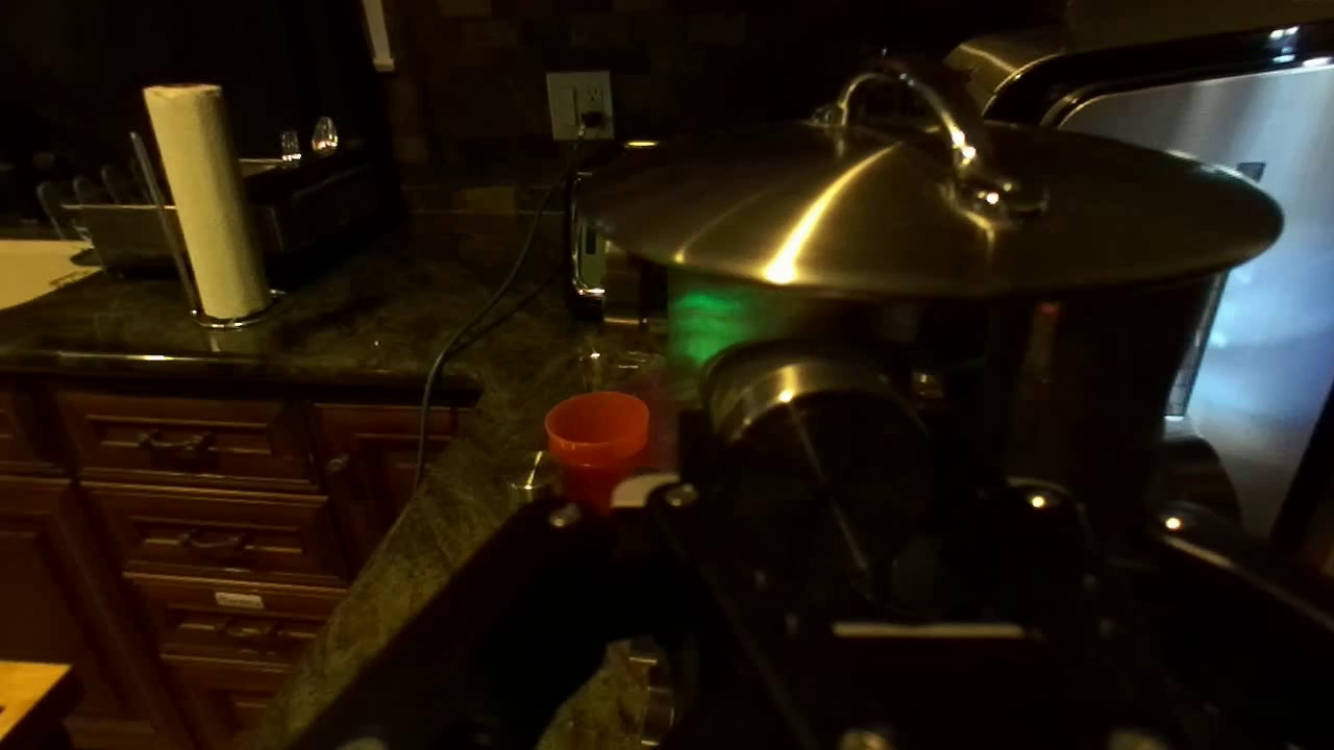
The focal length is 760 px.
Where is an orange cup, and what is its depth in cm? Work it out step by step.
Position in the image: (595, 423)
Opposite edges: (545, 420), (634, 465)
Size in the image = sqrt((634 - 545)^2 + (465 - 420)^2) = 100 px
Real size ≈ 7.5 cm
Depth = focal length * real size / size in the image = 760 * 7.5 / 100 = 57.0 cm
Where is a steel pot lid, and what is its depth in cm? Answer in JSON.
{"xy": [970, 206], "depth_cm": 16.5}
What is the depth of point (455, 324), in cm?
99.5
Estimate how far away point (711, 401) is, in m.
0.165
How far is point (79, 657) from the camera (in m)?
1.242
